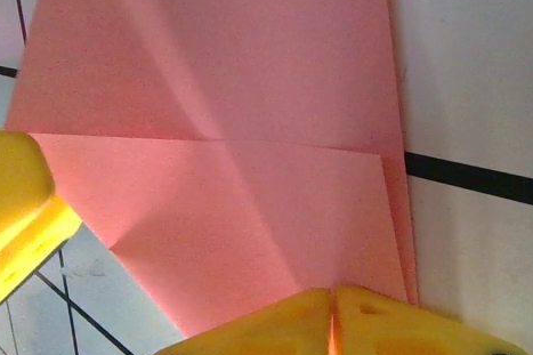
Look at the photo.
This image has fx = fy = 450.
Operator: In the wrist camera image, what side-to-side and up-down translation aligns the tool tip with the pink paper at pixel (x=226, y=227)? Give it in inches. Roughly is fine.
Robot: left: 1, up: 0
